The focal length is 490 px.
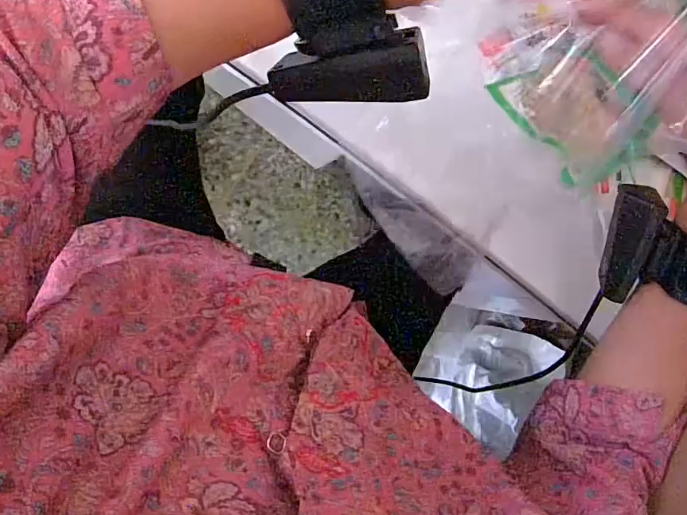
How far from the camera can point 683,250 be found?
0.796 feet

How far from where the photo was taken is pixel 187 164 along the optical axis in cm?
53.2

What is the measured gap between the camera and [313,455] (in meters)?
0.252

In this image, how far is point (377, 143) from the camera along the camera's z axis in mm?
293

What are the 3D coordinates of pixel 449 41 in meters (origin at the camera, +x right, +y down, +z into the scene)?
(0.069, -0.130, 0.276)

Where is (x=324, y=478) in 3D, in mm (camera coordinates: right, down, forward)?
(-7, 118, 241)

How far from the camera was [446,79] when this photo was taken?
10.92 inches

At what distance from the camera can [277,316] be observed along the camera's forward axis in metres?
0.303

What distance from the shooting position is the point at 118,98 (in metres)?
0.169

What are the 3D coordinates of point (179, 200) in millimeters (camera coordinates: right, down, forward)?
(-187, -63, 533)

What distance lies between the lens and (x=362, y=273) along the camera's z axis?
58.2cm

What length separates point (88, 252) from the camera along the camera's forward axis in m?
0.379
